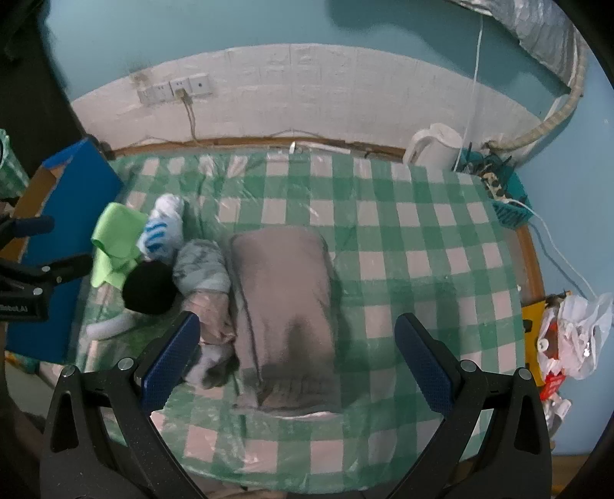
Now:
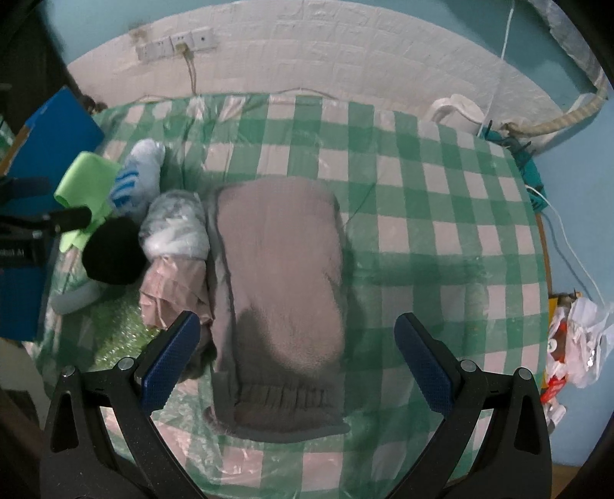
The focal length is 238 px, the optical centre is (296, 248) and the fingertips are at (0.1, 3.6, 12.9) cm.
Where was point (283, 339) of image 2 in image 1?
[289, 346]
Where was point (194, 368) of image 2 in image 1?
[219, 376]
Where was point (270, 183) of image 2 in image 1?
[272, 231]
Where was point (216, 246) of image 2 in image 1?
[235, 282]
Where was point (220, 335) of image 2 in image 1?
[243, 348]
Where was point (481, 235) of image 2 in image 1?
[450, 257]
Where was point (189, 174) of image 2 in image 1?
[206, 224]
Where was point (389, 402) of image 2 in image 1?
[377, 396]
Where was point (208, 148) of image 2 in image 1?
[220, 202]
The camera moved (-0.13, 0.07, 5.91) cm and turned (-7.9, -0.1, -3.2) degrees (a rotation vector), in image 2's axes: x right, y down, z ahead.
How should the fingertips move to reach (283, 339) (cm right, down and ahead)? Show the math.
Same point in image 1: (289, 346)
Lens distortion: too large to triangulate
Estimated depth ≈ 12.9 cm
Right of the camera ≈ -0.8 cm
Down from the camera ≈ 5.2 cm
Offset = (right, down, depth) − fingertips = (-0.8, 5.2, 12.9) − (0.1, 3.6, 12.9) = (-0.9, 1.6, 0.0) cm
Between the fingers? maybe
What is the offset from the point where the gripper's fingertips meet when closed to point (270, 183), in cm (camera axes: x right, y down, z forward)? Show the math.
Same point in image 1: (272, 231)
Lens distortion: too large to triangulate
Estimated depth ≈ 20.2 cm
Right of the camera ≈ -2.3 cm
Down from the camera ≈ -5.7 cm
Offset = (right, down, depth) − fingertips = (-2.3, -5.7, 20.2) − (0.1, 3.6, 12.9) = (-2.4, -9.3, 7.3) cm
Between the fingers? no
